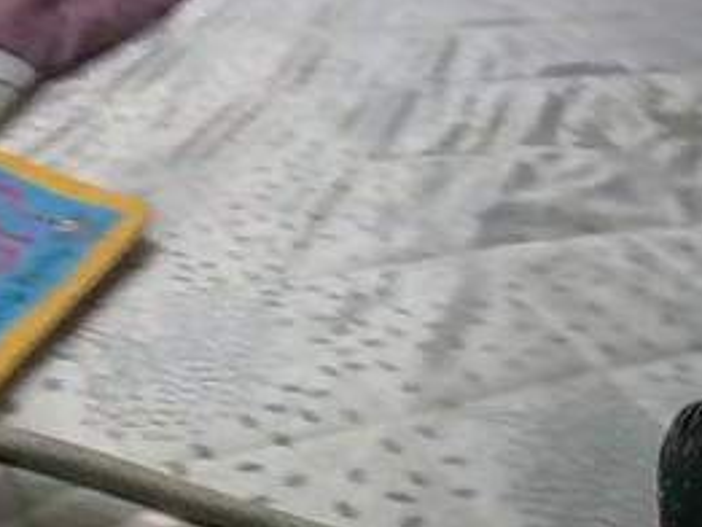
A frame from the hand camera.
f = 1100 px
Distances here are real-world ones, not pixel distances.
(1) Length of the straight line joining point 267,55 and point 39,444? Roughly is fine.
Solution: 16 inches
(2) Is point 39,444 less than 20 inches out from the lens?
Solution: yep
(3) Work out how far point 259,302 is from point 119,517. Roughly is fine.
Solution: 5 inches
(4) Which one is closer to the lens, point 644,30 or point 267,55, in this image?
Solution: point 267,55
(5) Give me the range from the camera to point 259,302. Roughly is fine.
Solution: 18 inches
